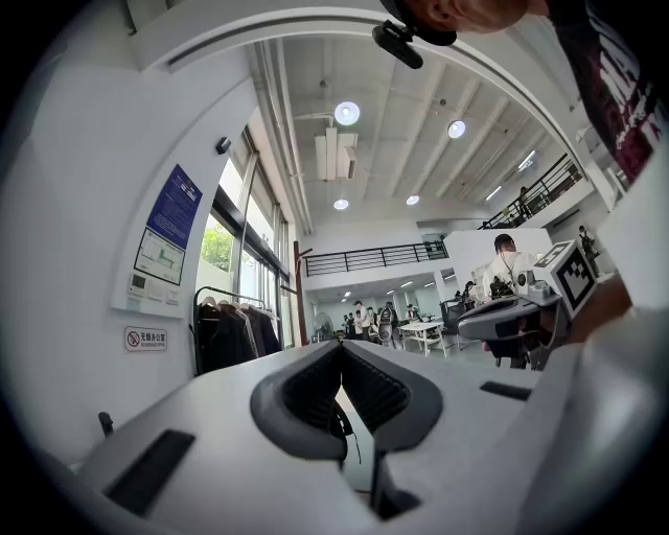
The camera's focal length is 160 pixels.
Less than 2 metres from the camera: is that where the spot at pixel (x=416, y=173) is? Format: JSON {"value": false}
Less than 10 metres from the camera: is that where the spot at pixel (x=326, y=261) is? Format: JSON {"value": true}
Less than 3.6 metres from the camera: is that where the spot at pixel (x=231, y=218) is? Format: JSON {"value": true}
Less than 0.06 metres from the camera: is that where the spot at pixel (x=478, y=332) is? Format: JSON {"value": false}
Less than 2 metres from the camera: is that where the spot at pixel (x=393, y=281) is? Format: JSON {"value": false}
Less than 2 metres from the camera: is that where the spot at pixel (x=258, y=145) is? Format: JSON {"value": false}
